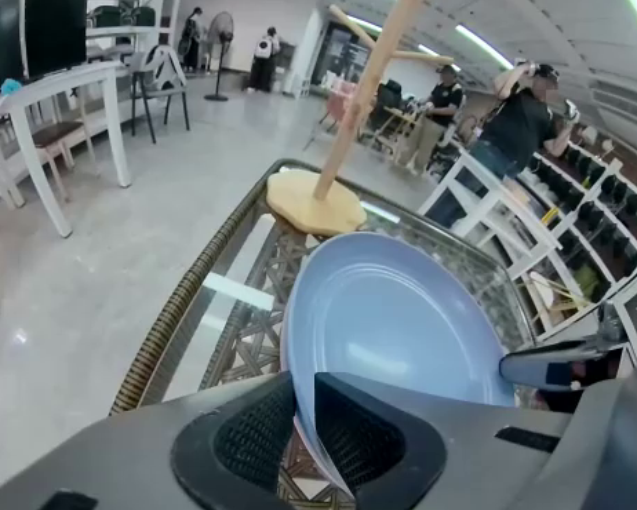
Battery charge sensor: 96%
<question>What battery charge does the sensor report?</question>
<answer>96%</answer>
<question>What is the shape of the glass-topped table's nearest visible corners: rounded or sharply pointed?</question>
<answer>Rounded</answer>
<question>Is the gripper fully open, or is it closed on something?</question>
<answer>The gripper is closed on an object.</answer>
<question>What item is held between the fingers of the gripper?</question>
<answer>A light blue plate</answer>
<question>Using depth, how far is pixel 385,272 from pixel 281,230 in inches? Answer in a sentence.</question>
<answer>The estimated distance from pixel 281,230 to pixel 385,272 is 5.4 inches.</answer>
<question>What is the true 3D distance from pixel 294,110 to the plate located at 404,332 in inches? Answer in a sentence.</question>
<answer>distance from pixel 294,110 to the plate located at 404,332 is roughly 169.4 inches</answer>
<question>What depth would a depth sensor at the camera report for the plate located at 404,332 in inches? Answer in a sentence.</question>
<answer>The image puts the plate located at 404,332 at a depth of 6.8 inches.</answer>
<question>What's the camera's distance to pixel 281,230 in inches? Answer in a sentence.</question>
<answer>In camera coordinates, pixel 281,230 has a depth of 10.3 inches.</answer>
